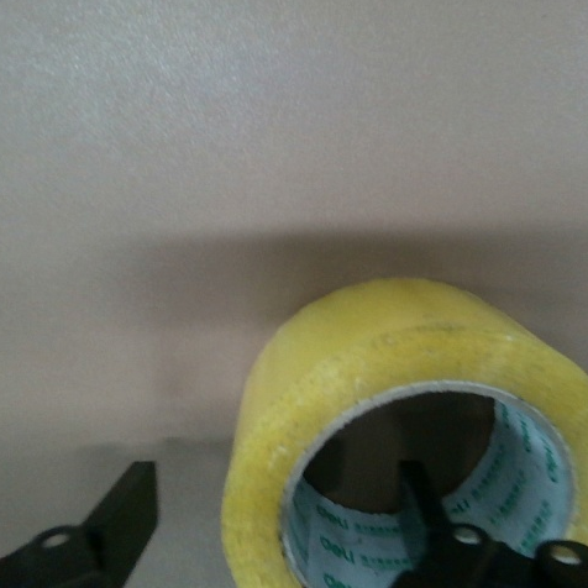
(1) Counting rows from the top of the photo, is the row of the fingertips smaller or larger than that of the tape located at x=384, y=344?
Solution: larger
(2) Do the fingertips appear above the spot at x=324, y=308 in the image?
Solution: no
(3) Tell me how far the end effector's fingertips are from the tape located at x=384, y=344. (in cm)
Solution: 7.9
